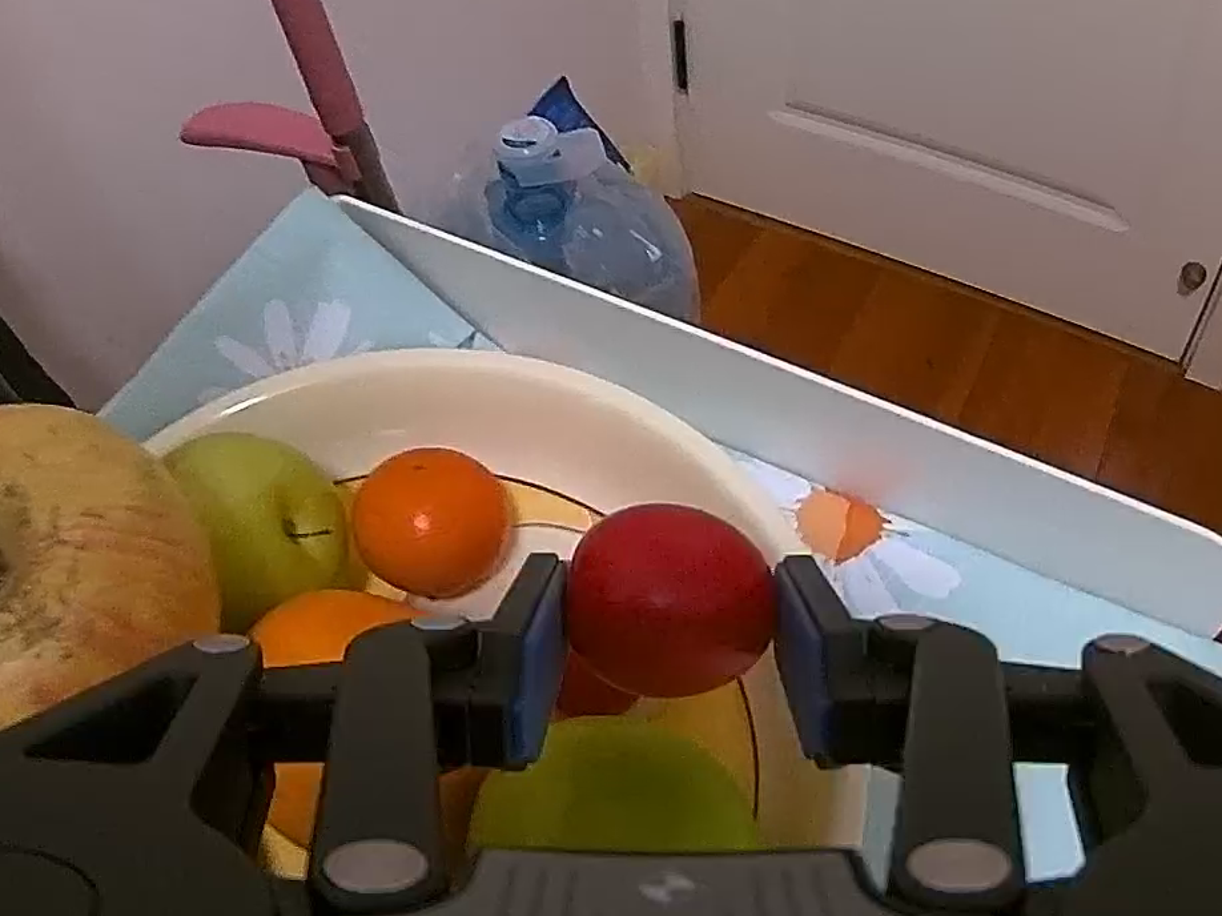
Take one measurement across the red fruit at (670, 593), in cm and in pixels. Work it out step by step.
True size: about 2.7 cm
Edge pixels: (670, 505), (670, 698)
Size in the image = 698 - 505 = 193 px
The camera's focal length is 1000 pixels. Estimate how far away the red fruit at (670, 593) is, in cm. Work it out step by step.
Distance = focal length * true size / size in the image = 1000 * 2.7 / 193 = 14.0 cm
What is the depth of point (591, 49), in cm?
123.1
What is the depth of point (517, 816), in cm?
15.2
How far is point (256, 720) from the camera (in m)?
0.083
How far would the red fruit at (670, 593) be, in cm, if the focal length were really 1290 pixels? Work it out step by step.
Distance = focal length * true size / size in the image = 1290 * 2.7 / 193 = 18.0 cm
